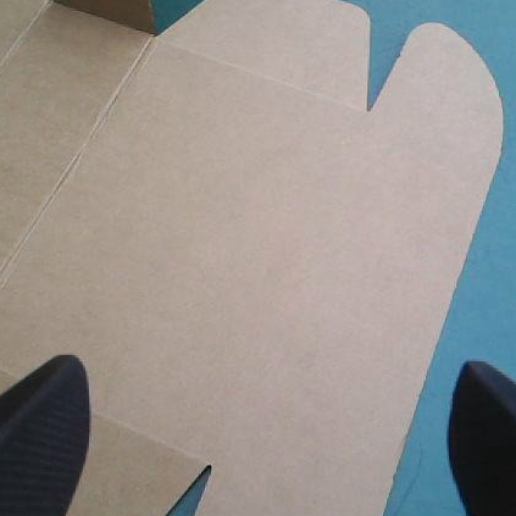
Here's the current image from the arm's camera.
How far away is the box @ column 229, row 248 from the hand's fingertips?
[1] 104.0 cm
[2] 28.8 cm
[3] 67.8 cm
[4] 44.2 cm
[2] 28.8 cm
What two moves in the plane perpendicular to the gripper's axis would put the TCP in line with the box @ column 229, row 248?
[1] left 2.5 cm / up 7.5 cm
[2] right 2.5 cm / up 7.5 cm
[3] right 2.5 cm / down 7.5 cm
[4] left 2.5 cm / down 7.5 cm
[4] left 2.5 cm / down 7.5 cm
